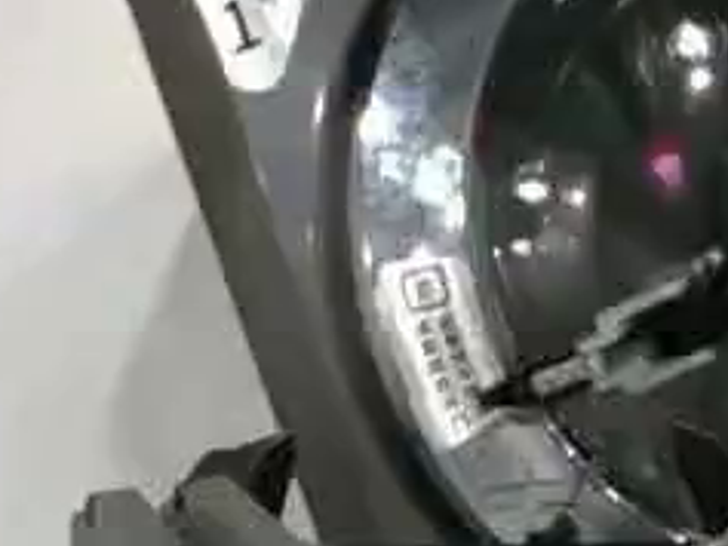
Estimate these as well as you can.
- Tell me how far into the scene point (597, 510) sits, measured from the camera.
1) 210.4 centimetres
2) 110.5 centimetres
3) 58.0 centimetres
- 3)
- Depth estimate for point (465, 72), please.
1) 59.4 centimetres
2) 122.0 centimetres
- 1)
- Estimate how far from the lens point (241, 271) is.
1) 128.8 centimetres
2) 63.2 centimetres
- 2)
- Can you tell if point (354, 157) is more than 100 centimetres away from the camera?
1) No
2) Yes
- 1)
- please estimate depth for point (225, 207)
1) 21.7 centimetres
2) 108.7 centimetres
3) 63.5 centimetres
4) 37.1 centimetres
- 3)
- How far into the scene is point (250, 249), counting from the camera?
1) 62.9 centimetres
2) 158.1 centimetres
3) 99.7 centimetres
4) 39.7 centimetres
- 1)
